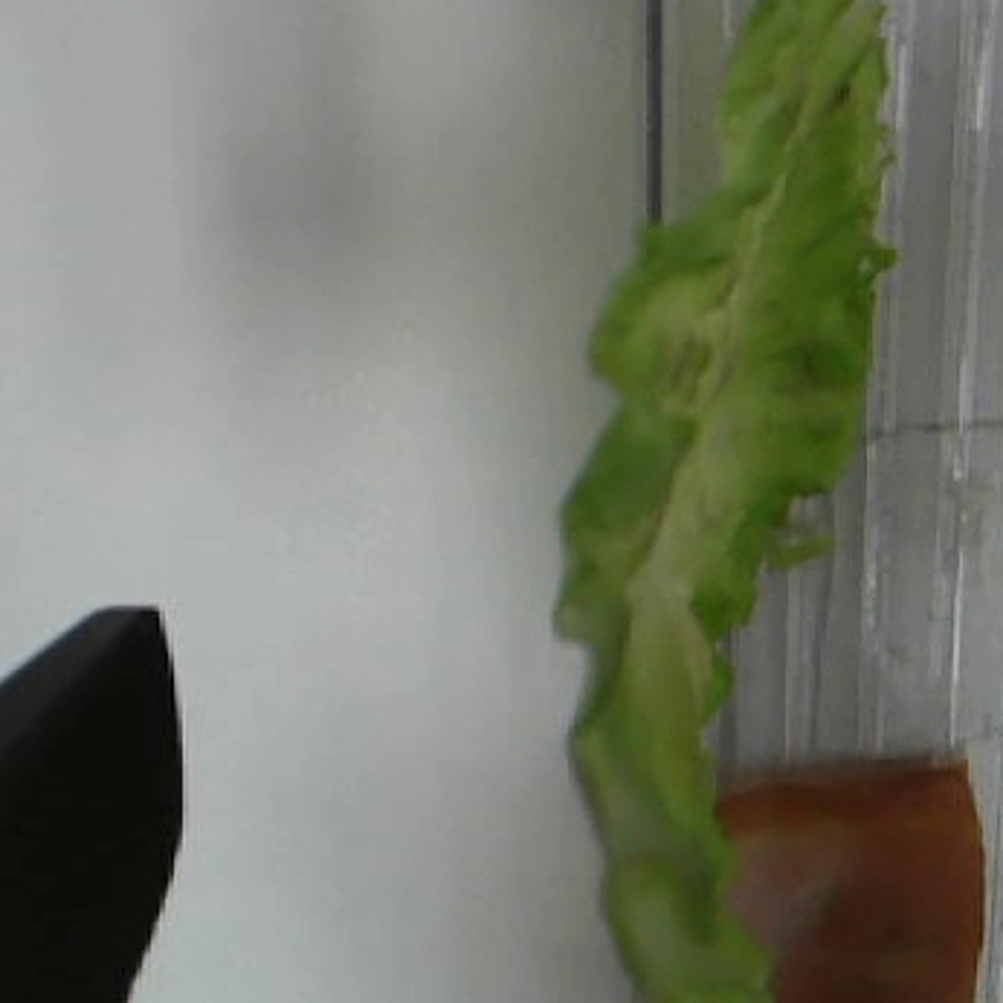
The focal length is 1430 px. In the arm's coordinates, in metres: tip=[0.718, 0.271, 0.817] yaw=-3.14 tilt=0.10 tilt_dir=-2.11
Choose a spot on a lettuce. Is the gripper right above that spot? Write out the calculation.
Lettuce: at (731, 447)
Where the gripper would land: (552, 377)
Gap right in the picture ≈ 0.024 m
Gap up in the picture ≈ -0.004 m
Picture right, in the arm's axes = (cos(yaw), sin(yaw)) = (cos(-3.14), sin(-3.14)) = (-1.000, -0.002)
Picture up, in the arm's axes = (-sin(yaw), cos(yaw)) = (0.002, -1.000)
Move = gap right × picture right + gap up × picture up = 0.024 × (-1.000, -0.002) + (-0.004) × (0.002, -1.000) = (-0.024, 0.004) m
Goal = tip + move = (0.718, 0.271) + (-0.024, 0.004) = (0.694, 0.275) m
Length of the move = √((-0.024)² + 0.004²) = 0.024 m
Lined up (within 0.02 m)? 0.024 ≥ 0.02, so no
